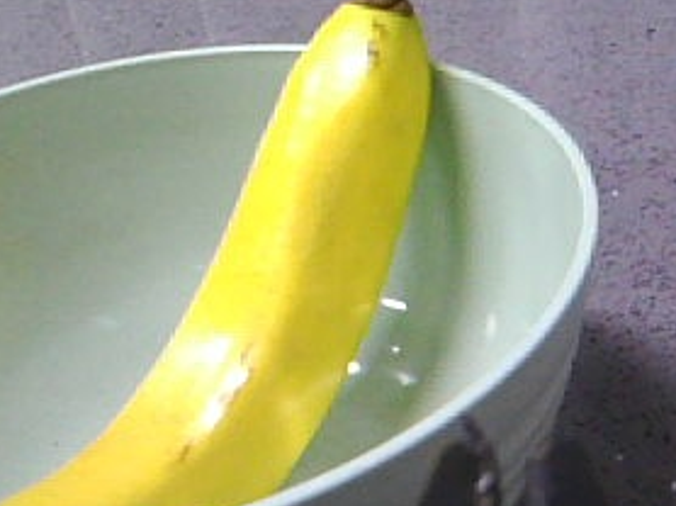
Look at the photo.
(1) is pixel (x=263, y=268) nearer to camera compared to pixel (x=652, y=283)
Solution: yes
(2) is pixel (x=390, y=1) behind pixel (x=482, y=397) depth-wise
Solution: yes
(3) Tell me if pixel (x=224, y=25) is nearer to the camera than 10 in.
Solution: no
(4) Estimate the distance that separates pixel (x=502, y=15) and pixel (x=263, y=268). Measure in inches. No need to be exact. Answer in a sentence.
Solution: The actual distance between pixel (x=502, y=15) and pixel (x=263, y=268) is close to 13 in.
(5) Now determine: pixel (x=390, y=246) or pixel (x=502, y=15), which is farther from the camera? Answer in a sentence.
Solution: Comparing pixel (x=502, y=15) and pixel (x=390, y=246), the more distant object is pixel (x=502, y=15).
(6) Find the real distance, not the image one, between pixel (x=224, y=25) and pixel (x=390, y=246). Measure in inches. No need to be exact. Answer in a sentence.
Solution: The actual distance between pixel (x=224, y=25) and pixel (x=390, y=246) is close to 14 in.
